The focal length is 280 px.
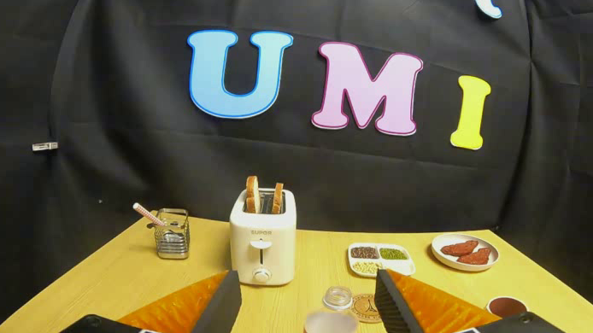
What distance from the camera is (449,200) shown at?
909 mm

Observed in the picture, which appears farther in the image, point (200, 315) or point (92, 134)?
point (92, 134)

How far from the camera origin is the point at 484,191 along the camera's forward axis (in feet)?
3.035

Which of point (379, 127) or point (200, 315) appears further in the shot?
point (379, 127)

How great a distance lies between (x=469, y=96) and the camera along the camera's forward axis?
2.750 ft

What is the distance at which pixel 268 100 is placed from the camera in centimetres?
78.6

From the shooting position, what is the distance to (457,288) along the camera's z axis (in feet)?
1.574

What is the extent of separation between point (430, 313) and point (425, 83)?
35.40 inches

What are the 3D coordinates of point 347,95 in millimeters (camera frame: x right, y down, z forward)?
(150, -244, 797)

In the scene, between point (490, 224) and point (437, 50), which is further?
point (490, 224)

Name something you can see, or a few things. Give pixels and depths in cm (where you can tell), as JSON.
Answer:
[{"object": "white toaster", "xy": [262, 245], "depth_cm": 45.4}, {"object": "small clear glass cup", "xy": [337, 297]}, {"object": "wire holder", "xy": [172, 234]}, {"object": "divided dish", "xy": [381, 259], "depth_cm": 60.5}, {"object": "wooden table", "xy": [102, 286], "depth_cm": 38.5}, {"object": "dark cup", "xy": [506, 306], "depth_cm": 29.7}]

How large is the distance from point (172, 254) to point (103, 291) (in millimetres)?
197

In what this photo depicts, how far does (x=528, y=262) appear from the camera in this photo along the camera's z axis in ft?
1.762

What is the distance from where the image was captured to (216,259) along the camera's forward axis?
0.576 metres

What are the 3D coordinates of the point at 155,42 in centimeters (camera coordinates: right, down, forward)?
(-44.6, -43.9, 71.2)

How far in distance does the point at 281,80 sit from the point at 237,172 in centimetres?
33.7

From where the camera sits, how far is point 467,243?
0.649 metres

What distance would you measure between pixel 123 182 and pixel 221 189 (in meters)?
0.339
